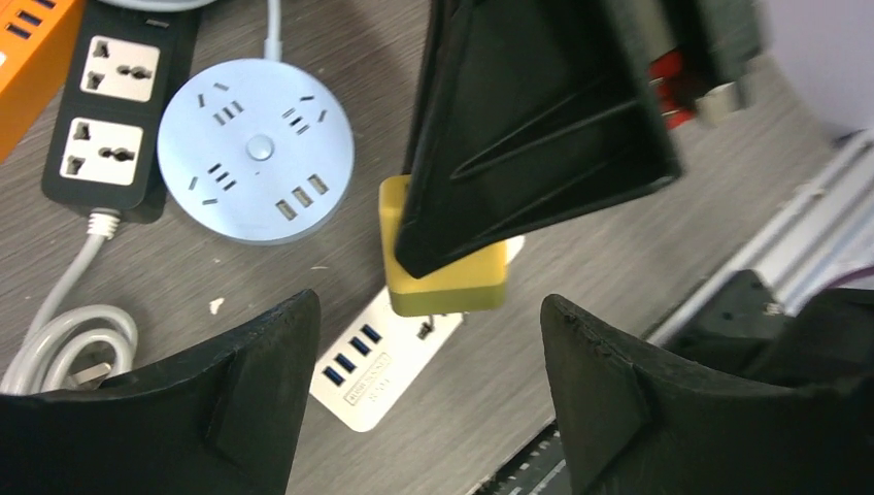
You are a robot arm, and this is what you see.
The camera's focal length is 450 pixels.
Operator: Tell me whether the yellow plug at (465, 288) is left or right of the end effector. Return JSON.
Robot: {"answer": "right"}
